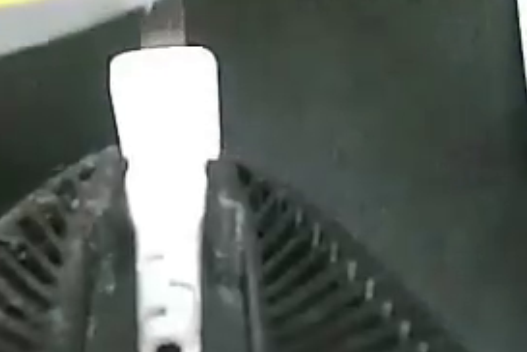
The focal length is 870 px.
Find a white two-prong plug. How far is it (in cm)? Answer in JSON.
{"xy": [165, 122], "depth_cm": 12.9}
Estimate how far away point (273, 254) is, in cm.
11.0
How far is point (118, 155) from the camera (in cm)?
13.2
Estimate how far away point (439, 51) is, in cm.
23.5
